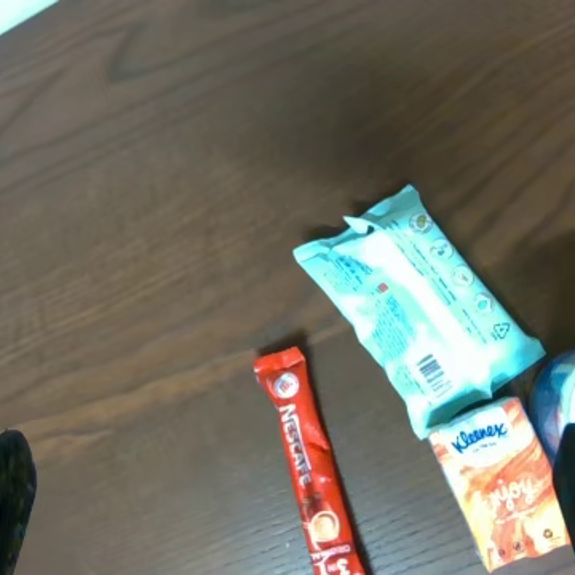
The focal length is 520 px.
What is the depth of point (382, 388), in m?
0.316
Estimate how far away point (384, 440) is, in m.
0.310
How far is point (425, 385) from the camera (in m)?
0.296
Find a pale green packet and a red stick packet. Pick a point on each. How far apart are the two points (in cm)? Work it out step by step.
Pale green packet: pixel (451, 348), depth ≈ 29.2 cm
Red stick packet: pixel (280, 368), depth ≈ 32.4 cm
Difference in the image plane ≈ 9.8 cm
Depth difference = 32.4 - 29.2 = 3.2 cm
Total distance = √(difference in the image plane² + depth difference²) = √(9.8² + 3.2²) = 10.3 cm
